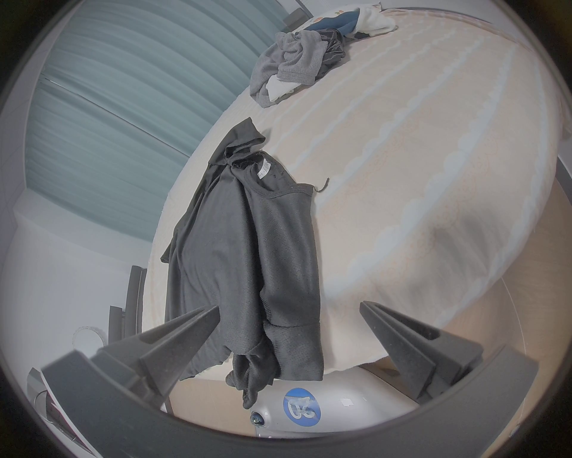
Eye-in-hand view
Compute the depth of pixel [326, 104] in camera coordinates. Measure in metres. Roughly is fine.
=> 0.20 metres, roughly.
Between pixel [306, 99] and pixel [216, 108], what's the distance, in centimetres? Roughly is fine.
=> That's roughly 142 centimetres.
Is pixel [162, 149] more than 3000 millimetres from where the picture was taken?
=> No
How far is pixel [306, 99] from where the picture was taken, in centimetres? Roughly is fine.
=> I'd say 25 centimetres.
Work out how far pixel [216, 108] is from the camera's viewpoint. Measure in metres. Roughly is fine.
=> Close to 1.13 metres.
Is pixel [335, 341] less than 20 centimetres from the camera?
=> Yes
